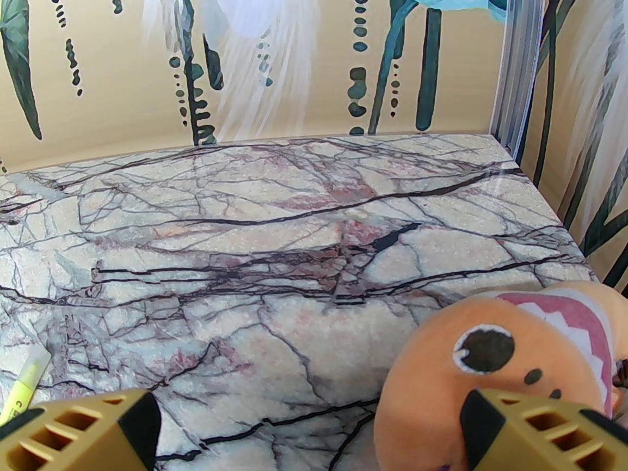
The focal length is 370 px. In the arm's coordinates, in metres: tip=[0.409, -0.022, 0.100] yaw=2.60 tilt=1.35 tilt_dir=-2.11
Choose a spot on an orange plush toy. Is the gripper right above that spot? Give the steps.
Orange plush toy: at (517, 352)
Where the gripper would land: (324, 457)
Error right in the image ≈ 0.069 m
Error up in the image ≈ 0.011 m
Image right, in the arm's axes = (cos(yaw), sin(yaw)) = (cos(2.60), sin(2.60)) = (-0.857, 0.516)
Image up, in the arm's axes = (-sin(yaw), cos(yaw)) = (-0.516, -0.857)
Move = error right × image right + error up × image up = 0.069 × (-0.857, 0.516) + 0.011 × (-0.516, -0.857) = (-0.065, 0.026) m
Goal = tip + move = (0.409, -0.022) + (-0.065, 0.026) = (0.344, 0.004) m
Distance to move = √((-0.065)² + 0.026²) = 0.070 m
Lined up (within 0.02 m)? 0.070 ≥ 0.02, so no
